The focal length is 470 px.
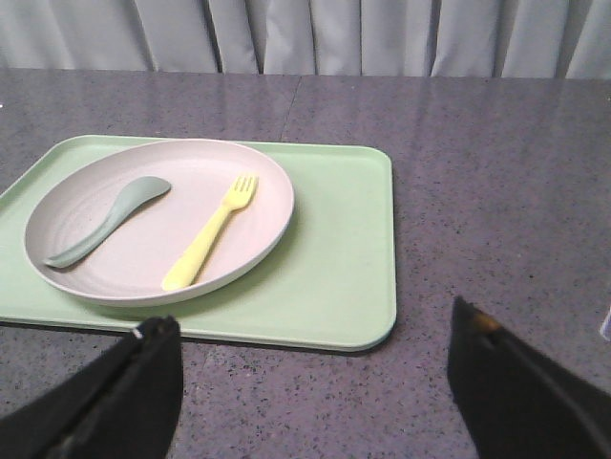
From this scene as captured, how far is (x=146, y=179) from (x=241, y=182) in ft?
0.30

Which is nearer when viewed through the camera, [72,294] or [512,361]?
[512,361]

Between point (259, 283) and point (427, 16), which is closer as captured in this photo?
point (259, 283)

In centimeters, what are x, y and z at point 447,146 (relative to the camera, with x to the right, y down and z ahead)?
(16.5, -8.2, 53.8)

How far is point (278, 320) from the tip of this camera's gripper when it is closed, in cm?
23.0

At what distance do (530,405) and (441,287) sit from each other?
29.8 cm

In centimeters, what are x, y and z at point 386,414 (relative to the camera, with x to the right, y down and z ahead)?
(5.1, 11.8, 28.6)

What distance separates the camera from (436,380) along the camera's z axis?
0.994 feet

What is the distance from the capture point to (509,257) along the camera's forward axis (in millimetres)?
391

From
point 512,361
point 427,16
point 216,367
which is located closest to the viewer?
point 512,361

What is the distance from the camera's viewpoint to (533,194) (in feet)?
1.50

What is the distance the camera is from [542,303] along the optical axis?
351 millimetres

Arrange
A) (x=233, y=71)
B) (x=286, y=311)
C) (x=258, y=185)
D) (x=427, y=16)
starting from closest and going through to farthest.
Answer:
(x=286, y=311)
(x=258, y=185)
(x=427, y=16)
(x=233, y=71)

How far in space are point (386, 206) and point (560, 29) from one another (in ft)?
1.37

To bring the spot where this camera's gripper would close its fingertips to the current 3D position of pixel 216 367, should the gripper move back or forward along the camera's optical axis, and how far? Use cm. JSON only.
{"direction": "forward", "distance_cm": 19.8}

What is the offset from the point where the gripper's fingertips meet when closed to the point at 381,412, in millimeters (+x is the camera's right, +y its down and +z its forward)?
(45, 86, 171)

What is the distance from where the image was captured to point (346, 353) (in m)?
0.32

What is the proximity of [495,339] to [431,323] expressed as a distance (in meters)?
0.26

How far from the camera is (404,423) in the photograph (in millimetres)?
281

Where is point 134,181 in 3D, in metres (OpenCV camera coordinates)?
(-0.163, -0.036, 0.457)

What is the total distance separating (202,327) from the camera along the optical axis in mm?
339

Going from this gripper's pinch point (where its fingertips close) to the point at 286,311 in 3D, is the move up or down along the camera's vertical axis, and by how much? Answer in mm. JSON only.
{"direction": "down", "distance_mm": 37}

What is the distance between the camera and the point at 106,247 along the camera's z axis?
0.40 m

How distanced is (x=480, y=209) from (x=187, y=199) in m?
0.28

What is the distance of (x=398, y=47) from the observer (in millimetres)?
695

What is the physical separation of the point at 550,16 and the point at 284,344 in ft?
1.93

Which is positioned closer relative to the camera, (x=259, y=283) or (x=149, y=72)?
(x=259, y=283)
